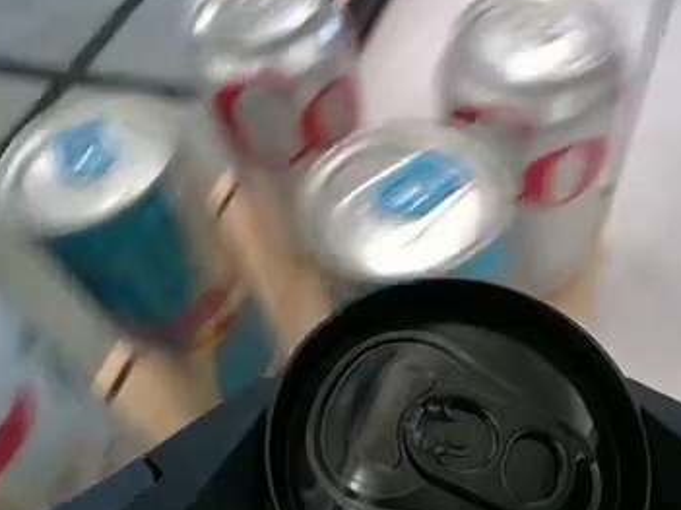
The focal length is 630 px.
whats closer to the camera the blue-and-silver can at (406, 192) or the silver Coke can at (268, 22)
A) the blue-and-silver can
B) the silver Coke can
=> A
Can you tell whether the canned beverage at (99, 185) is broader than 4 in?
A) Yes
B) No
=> B
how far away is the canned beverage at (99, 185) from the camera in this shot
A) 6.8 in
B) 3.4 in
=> A
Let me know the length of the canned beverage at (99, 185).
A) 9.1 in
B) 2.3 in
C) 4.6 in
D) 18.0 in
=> C
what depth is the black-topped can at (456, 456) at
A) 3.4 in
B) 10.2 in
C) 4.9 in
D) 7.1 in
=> A
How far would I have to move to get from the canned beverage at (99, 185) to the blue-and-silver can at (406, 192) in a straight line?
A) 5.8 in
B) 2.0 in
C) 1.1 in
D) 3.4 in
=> D
